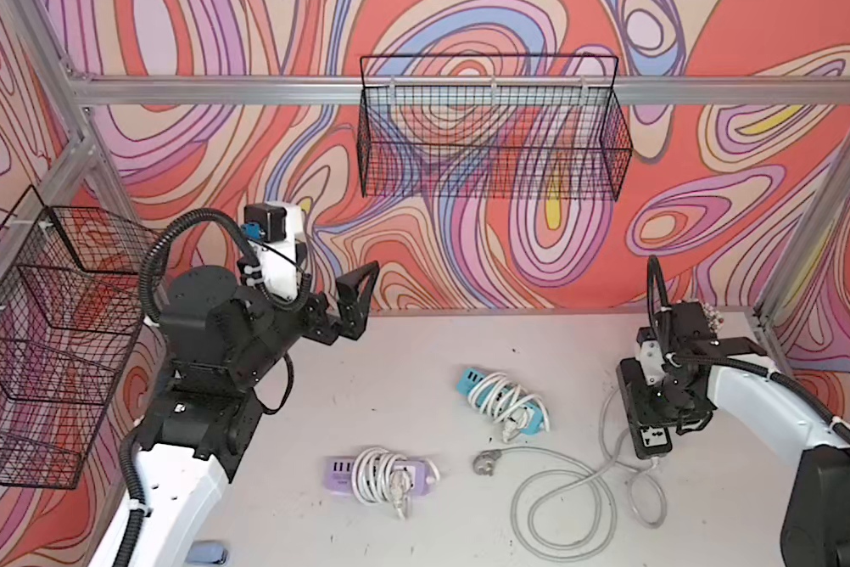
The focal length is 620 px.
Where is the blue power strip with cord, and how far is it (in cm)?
(518, 413), 99.6 cm
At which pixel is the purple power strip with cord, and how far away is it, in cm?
(379, 476), 91.9 cm
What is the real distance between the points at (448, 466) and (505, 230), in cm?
44.2
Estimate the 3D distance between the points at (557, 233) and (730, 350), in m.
0.512
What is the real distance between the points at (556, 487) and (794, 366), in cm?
58.0
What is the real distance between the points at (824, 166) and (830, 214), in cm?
8.1
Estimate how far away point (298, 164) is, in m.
1.024
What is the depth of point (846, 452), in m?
0.532
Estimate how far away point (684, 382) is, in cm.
72.4
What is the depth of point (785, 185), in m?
1.059
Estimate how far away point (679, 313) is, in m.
0.783
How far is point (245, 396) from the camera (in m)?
0.541
